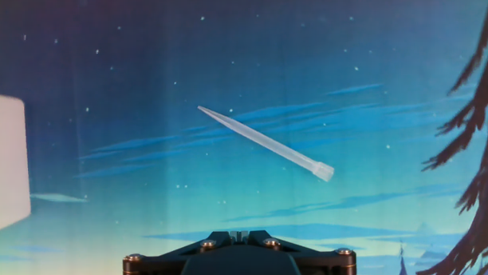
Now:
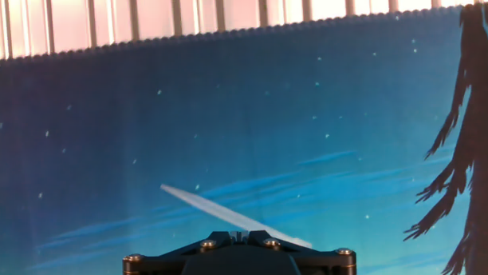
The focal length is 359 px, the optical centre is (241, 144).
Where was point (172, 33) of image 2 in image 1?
out of view
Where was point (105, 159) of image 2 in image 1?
[148, 79]
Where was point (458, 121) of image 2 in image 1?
[482, 63]
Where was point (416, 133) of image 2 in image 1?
[440, 70]
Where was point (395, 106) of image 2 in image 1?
[422, 44]
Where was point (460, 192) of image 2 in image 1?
[478, 128]
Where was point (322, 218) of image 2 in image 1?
[345, 146]
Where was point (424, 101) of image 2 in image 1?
[450, 41]
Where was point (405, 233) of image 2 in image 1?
[423, 164]
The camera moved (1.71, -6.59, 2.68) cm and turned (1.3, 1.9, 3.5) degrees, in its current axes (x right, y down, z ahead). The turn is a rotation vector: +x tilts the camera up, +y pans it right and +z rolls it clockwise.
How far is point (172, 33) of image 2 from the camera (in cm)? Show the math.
Same point in image 1: out of view, so can't triangulate
Estimated depth ≈ 33.7 cm
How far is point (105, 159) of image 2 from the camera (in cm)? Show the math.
Same point in image 1: (148, 79)
Lens distortion: small
With the camera's turn undone = (148, 79) rotated by (-1.3, -1.9, -3.5) degrees = (132, 93)
Shift in y = 93 − 159 = -66 px
Pixels from centre = 93 − 144 = -51 px
Depth = (focal length × move down − pixels from centre × move ahead) ÷ shift = (359 × (-6.59) − (-51) × 2.68) ÷ (-66) = (-2365.81 − (-136.68)) ÷ (-66) = -2229.13 ÷ (-66) = 33.8 cm
